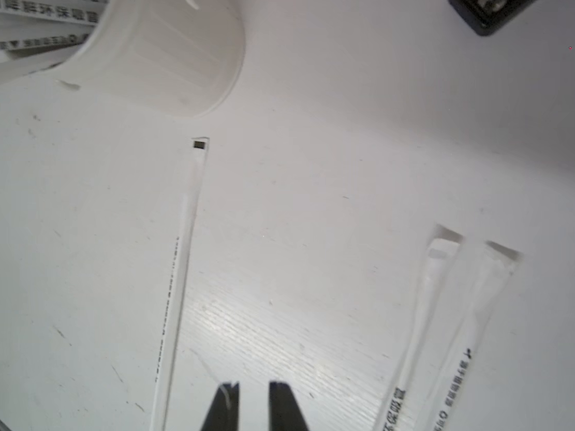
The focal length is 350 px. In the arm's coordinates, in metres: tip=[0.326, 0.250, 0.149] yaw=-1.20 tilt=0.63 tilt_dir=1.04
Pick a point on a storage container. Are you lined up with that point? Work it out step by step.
Storage container: pixel (171, 41)
Where the gripper would land if lowered vertically: (339, 292)
Offset right in the picture ≈ -0.073 m
Offset up in the picture ≈ 0.132 m
Picture right, in the arm's axes = (cos(yaw), sin(yaw)) = (cos(-1.20), sin(-1.20)) = (0.362, -0.932)
Picture up, in the arm's axes = (-sin(yaw), cos(yaw)) = (0.932, 0.362)
Move = offset right × picture right + offset up × picture up = -0.073 × (0.362, -0.932) + 0.132 × (0.932, 0.362) = (0.097, 0.116) m
Target = tip + move = (0.326, 0.250) + (0.097, 0.116) = (0.423, 0.366) m
Distance to move = √(0.097² + 0.116²) = 0.151 m
Lined up (within 0.02 m)? 0.151 ≥ 0.02, so no
